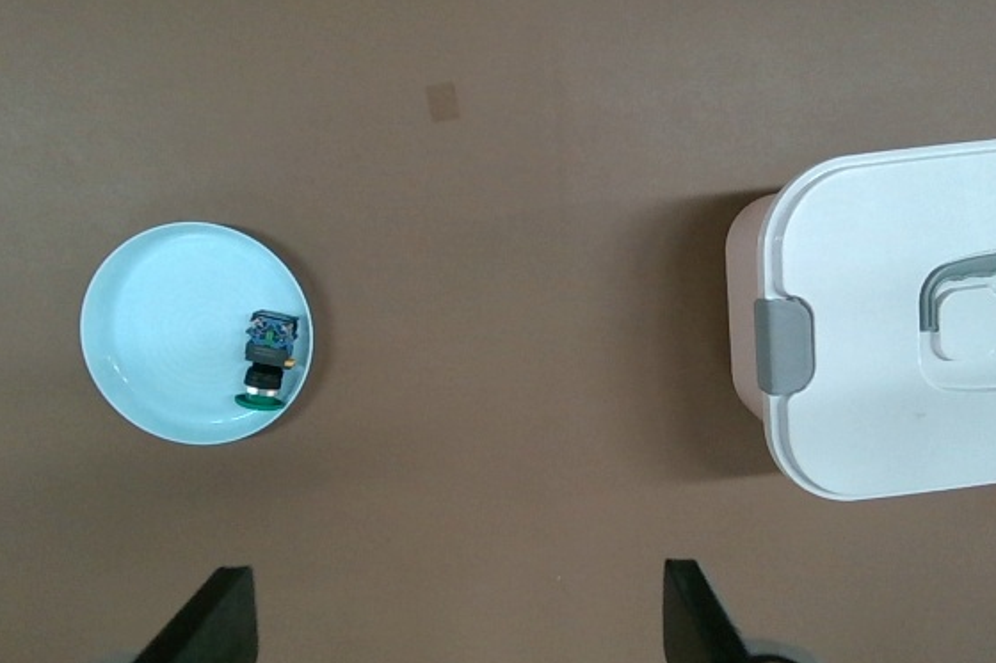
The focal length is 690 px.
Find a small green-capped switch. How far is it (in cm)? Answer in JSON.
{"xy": [269, 359], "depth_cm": 55.6}
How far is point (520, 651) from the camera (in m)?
0.642
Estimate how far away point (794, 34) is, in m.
0.577
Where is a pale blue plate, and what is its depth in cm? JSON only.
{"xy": [166, 335], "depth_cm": 57.4}
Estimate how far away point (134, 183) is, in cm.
55.7
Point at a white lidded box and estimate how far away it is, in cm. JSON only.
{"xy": [929, 342], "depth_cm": 46.6}
